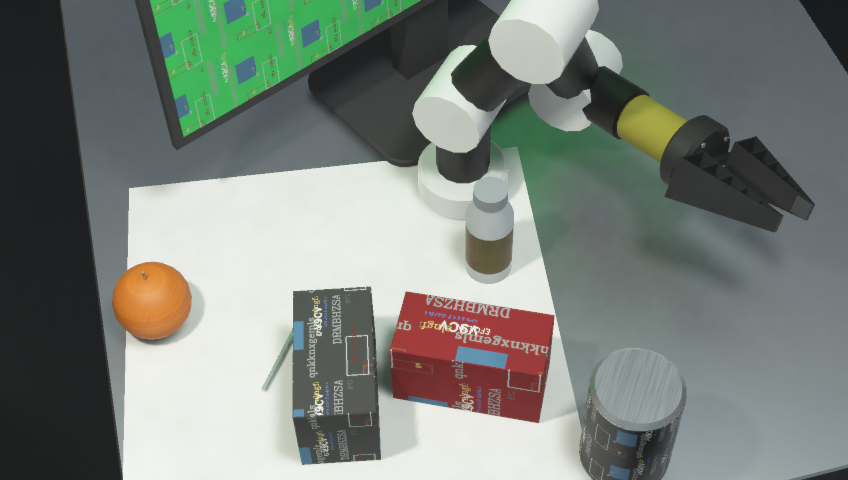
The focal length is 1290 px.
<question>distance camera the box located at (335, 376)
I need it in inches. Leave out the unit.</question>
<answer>40.5</answer>
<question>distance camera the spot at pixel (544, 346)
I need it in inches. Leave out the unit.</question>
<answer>41.1</answer>
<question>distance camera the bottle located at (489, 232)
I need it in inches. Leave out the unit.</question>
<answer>44.0</answer>
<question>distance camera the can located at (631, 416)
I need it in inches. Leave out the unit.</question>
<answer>37.9</answer>
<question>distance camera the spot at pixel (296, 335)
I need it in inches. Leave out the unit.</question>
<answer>41.5</answer>
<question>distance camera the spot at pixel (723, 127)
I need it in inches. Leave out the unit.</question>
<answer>43.7</answer>
